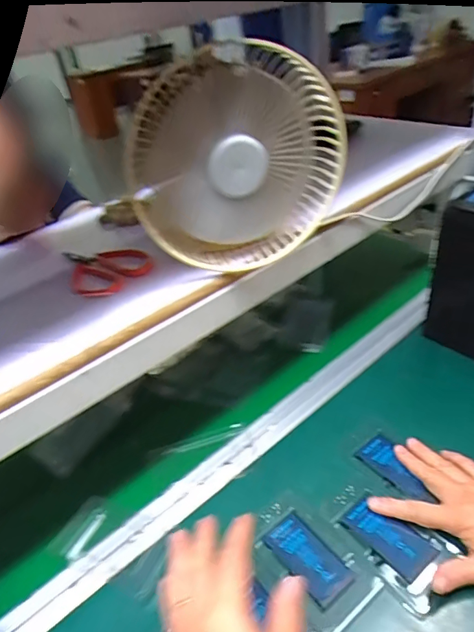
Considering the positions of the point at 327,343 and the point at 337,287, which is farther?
the point at 337,287

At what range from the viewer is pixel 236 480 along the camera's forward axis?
52.1 cm

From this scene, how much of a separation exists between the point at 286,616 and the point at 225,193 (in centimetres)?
33.7

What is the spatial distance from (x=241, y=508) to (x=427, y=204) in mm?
583

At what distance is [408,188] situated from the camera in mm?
614

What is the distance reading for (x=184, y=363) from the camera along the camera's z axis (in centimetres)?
68.2

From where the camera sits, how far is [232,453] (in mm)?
558

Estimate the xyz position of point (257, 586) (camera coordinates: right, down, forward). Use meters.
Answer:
(0.019, 0.255, 0.424)

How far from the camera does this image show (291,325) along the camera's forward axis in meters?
0.73

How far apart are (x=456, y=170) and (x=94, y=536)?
2.328 feet

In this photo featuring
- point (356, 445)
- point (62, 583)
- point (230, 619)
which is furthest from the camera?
point (356, 445)

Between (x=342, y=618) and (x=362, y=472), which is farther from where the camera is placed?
(x=362, y=472)

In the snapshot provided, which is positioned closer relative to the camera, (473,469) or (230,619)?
(230,619)

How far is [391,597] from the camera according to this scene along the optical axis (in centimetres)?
40.5

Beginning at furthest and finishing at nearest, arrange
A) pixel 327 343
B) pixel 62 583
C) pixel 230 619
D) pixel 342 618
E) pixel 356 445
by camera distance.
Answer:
pixel 327 343
pixel 356 445
pixel 62 583
pixel 342 618
pixel 230 619

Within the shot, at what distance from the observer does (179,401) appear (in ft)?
2.13

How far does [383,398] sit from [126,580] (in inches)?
14.77

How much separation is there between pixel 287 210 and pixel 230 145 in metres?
0.11

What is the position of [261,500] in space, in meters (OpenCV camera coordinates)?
(0.026, 0.200, 0.487)

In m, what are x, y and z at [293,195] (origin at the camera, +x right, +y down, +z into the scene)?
(0.059, -0.128, 0.479)

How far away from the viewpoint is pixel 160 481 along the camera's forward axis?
536mm

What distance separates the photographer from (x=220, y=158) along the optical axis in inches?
15.72
